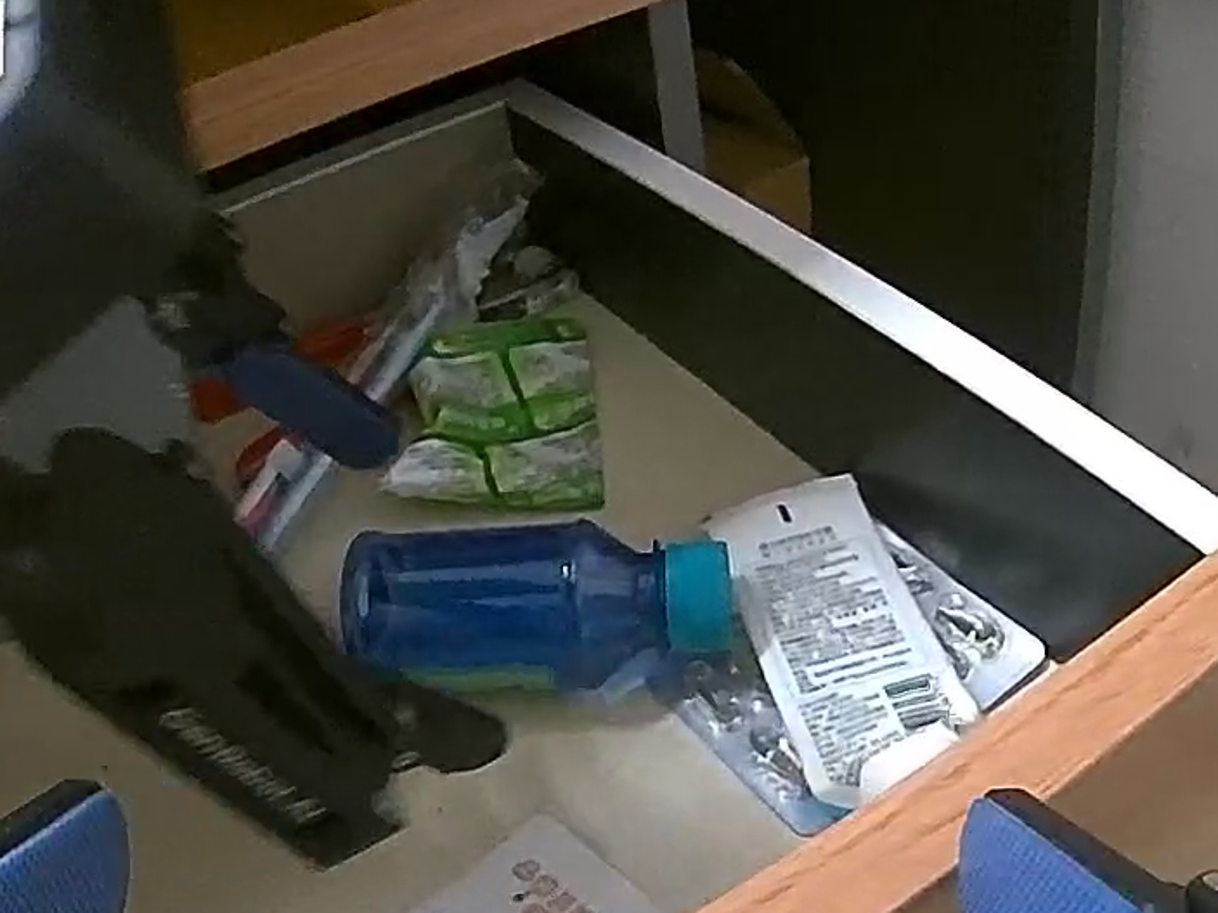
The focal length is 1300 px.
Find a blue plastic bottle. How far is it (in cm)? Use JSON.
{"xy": [477, 610], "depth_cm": 32.4}
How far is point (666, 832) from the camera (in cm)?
30.3
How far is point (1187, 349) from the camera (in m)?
0.631
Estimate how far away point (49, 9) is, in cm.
10.2
